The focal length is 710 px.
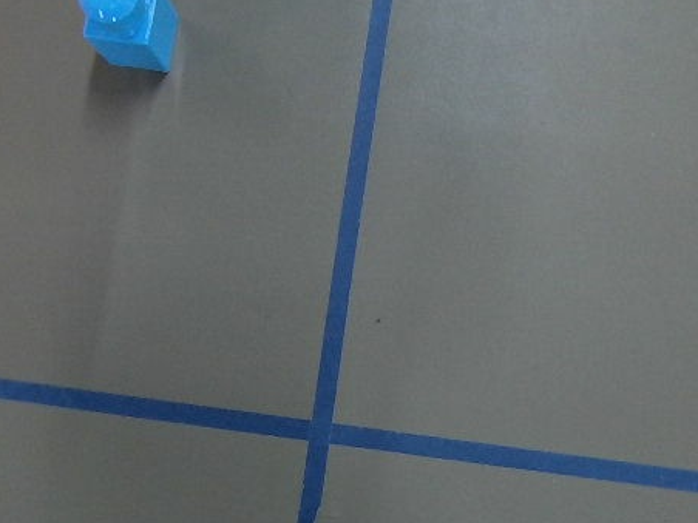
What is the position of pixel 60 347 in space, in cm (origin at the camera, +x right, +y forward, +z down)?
(-14.2, 35.4, 4.2)

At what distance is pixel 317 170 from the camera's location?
0.360m

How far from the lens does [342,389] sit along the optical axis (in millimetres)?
351

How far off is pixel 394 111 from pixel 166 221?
0.128 m

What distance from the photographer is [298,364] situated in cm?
35.2

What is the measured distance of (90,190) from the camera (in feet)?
1.183

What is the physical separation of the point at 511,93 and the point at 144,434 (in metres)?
0.250

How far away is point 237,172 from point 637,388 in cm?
22.5

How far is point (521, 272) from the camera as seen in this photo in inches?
13.94

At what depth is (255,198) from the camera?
0.359 meters

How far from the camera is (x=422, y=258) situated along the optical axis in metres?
0.355

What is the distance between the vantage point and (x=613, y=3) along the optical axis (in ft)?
1.198

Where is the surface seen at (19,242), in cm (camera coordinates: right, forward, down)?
(-16.5, 35.9, -0.9)

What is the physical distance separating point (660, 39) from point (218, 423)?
29.6 centimetres

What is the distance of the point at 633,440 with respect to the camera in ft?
1.137

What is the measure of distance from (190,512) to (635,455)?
0.708 ft

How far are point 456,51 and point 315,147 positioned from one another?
3.46 inches

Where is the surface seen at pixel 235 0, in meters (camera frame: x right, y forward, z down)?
(-0.059, 0.368, -0.136)
